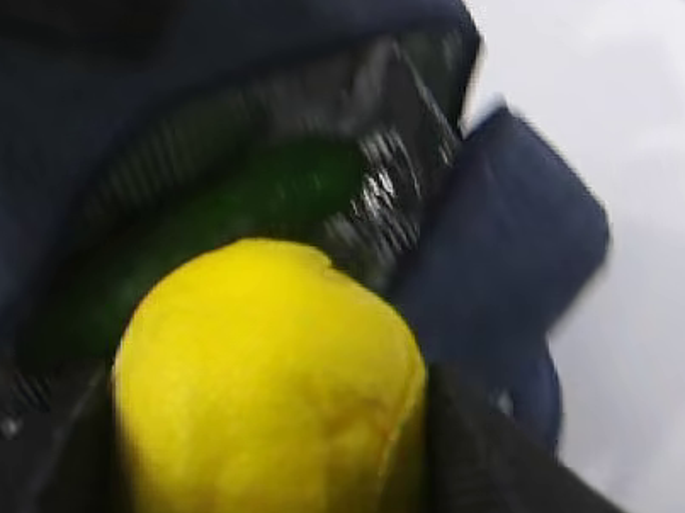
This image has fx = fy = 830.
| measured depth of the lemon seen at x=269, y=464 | 10 cm |
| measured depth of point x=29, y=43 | 23 cm |
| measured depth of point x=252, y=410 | 10 cm |
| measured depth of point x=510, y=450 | 9 cm |
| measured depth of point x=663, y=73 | 49 cm |
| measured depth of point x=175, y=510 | 10 cm |
